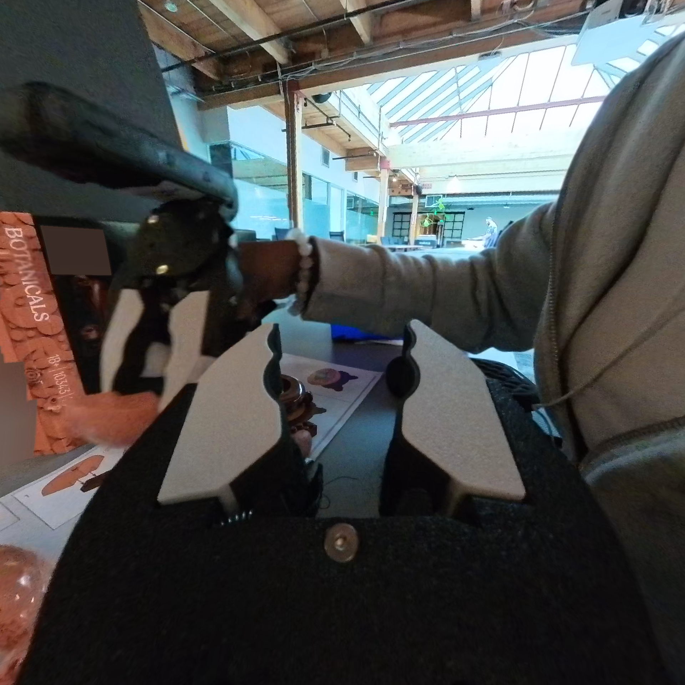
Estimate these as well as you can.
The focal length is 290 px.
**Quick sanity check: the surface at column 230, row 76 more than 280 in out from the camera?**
no

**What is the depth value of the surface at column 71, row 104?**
0.117 m

